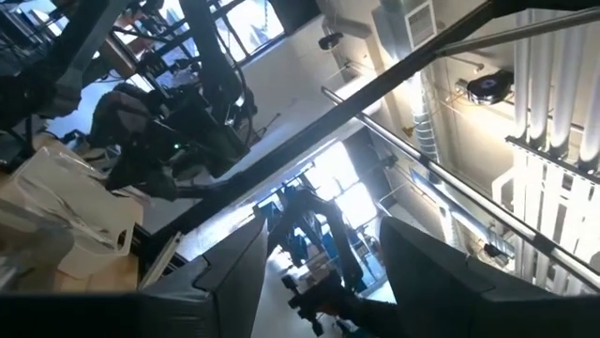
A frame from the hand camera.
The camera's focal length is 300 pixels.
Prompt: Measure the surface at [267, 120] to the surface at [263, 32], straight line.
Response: about 1.33 m

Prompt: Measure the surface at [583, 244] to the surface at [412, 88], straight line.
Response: about 2.03 m

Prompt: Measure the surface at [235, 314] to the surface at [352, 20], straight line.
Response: about 4.74 m

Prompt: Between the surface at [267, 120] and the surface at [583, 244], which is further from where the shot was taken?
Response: the surface at [267, 120]

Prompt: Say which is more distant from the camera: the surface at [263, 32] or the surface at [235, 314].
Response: the surface at [263, 32]

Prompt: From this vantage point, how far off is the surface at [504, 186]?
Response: about 2.95 m

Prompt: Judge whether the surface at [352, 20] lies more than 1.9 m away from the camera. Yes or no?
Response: yes

